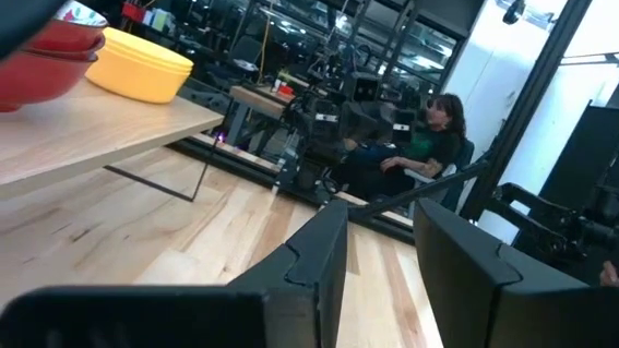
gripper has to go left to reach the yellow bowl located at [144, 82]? yes
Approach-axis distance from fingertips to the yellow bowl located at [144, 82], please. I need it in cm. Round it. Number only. 31
